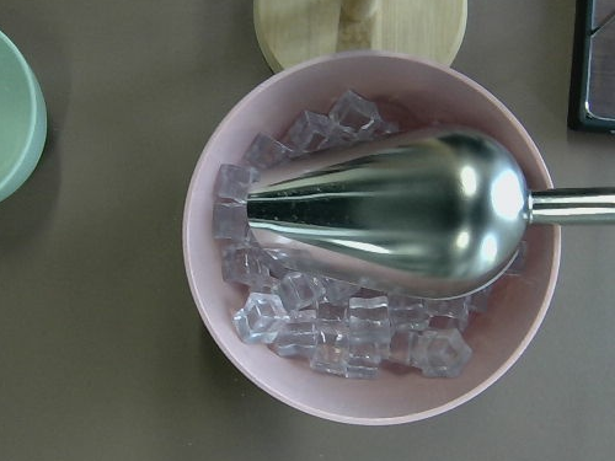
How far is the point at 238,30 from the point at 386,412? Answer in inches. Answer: Approximately 11.1 inches
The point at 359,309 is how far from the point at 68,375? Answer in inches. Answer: Approximately 8.4 inches
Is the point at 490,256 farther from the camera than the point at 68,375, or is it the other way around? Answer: The point at 68,375
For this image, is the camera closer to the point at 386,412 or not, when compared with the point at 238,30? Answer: Yes
